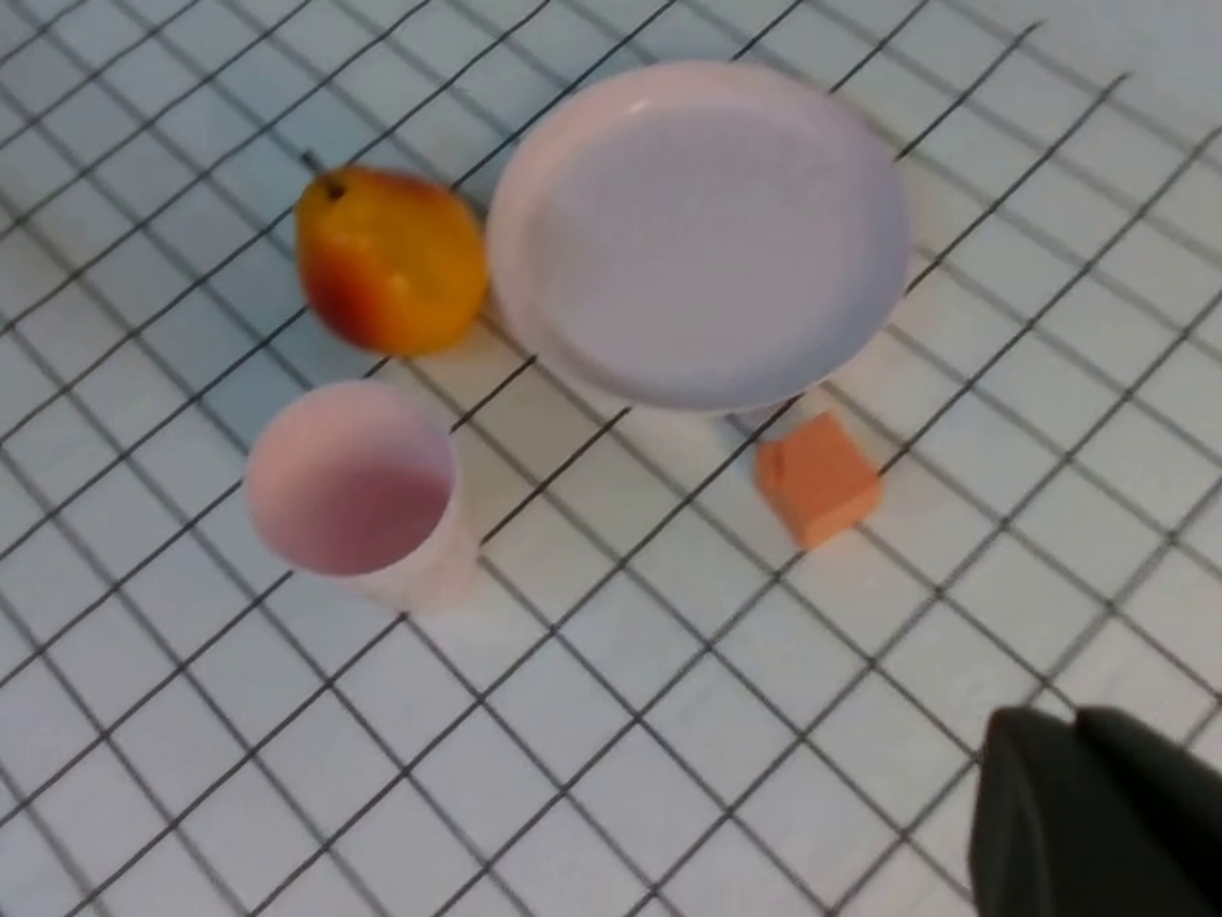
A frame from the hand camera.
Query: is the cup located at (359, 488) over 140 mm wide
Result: no
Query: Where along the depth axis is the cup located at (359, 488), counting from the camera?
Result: 443 mm
